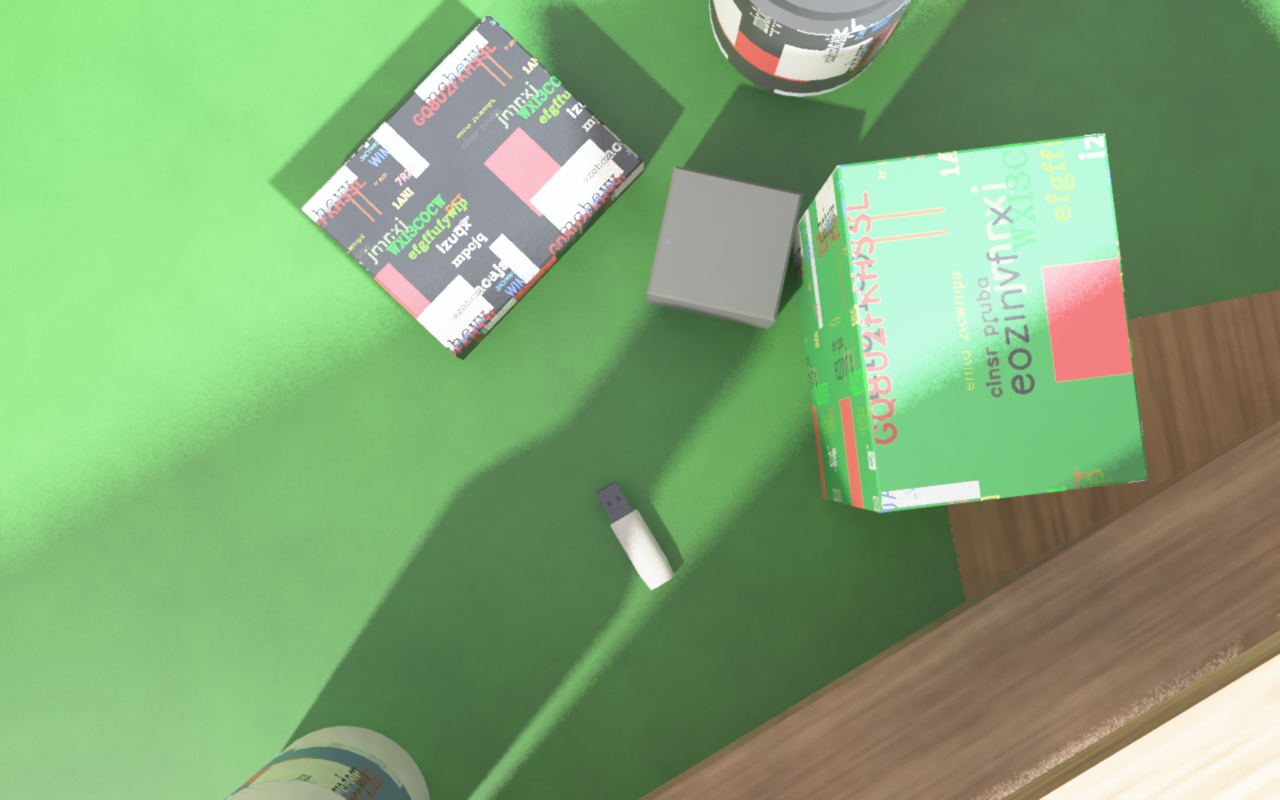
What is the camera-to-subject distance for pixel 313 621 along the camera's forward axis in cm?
69.6

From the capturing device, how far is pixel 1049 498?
69.6cm

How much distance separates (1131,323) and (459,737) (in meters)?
0.27

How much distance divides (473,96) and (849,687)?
0.23 meters

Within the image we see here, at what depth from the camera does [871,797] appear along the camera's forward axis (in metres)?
0.68

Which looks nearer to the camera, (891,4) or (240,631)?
(891,4)

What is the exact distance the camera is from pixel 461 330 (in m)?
0.67

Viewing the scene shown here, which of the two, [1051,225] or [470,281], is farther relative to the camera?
[470,281]

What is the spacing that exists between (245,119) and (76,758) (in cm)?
22.9

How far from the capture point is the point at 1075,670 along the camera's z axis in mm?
678

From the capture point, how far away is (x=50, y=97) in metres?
0.70

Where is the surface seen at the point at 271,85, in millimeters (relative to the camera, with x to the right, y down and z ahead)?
(-128, -109, 701)

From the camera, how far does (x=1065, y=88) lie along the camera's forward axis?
0.70 metres

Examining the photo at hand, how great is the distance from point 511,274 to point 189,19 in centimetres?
14.9

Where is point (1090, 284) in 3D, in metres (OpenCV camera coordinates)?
(0.119, -0.030, 0.531)

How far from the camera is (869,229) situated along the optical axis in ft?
1.74

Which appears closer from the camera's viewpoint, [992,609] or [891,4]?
[891,4]

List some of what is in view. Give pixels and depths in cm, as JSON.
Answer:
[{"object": "block", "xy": [723, 247], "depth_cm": 65.6}, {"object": "box", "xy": [475, 187], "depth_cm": 67.2}]
